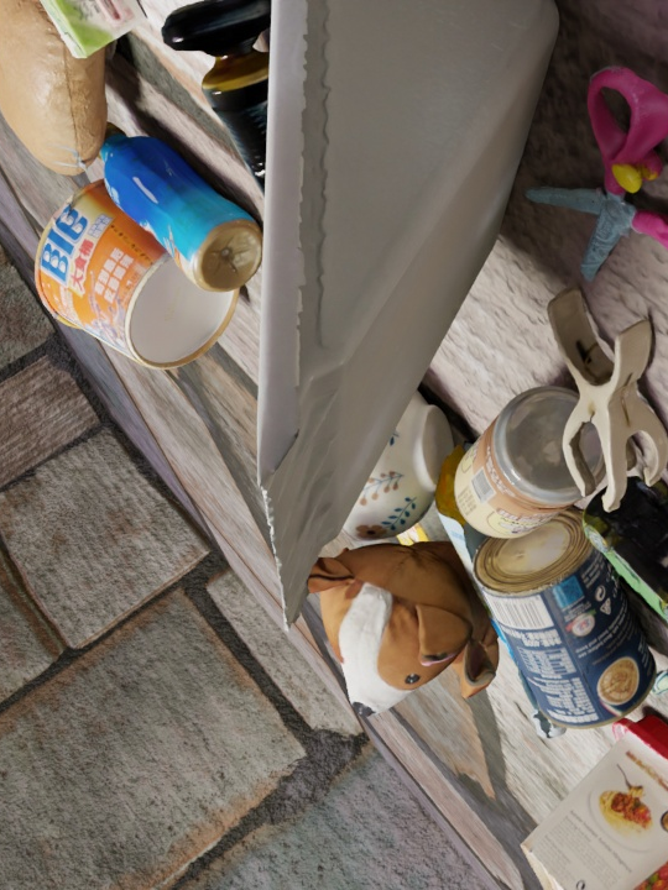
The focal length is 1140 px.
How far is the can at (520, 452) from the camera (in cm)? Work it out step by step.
Edge pixels: (457, 506), (596, 431)
Physical size ≈ 8.2 cm
Apparent size = √((596 − 457)² + (506 − 431)²) = 158 px
Distance from the camera = focal length × physical size ÷ apparent size = 1140 × 8.2 ÷ 158 = 59.2 cm
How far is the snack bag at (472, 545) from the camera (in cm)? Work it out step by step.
Edge pixels: (446, 457), (546, 739)
Physical size ≈ 19.4 cm
Apparent size = √((546 − 446)² + (739 − 457)²) = 299 px
Distance from the camera = focal length × physical size ÷ apparent size = 1140 × 19.4 ÷ 299 = 74.0 cm
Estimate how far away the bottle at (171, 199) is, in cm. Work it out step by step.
Edge pixels: (108, 129), (254, 275)
Physical size ≈ 16.2 cm
Apparent size = √((254 − 108)² + (275 − 129)²) = 206 px
Distance from the camera = focal length × physical size ÷ apparent size = 1140 × 16.2 ÷ 206 = 89.7 cm
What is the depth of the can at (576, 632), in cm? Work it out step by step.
Edge pixels: (525, 534), (615, 722)
Physical size ≈ 12.0 cm
Apparent size = √((615 − 525)² + (722 − 534)²) = 208 px
Distance from the camera = focal length × physical size ÷ apparent size = 1140 × 12.0 ÷ 208 = 65.8 cm
